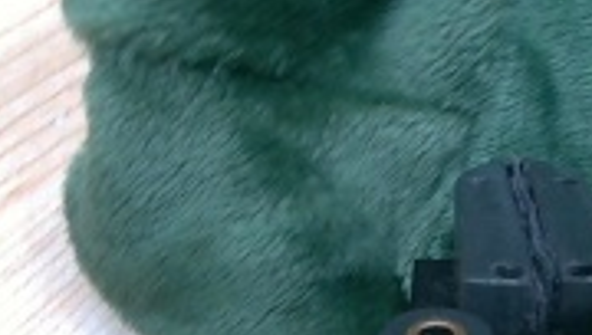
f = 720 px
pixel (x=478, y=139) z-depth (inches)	4.3
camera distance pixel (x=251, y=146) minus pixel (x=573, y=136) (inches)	1.0
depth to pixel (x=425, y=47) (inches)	5.0
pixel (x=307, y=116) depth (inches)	5.1
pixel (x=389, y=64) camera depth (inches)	5.1
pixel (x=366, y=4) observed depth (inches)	5.2
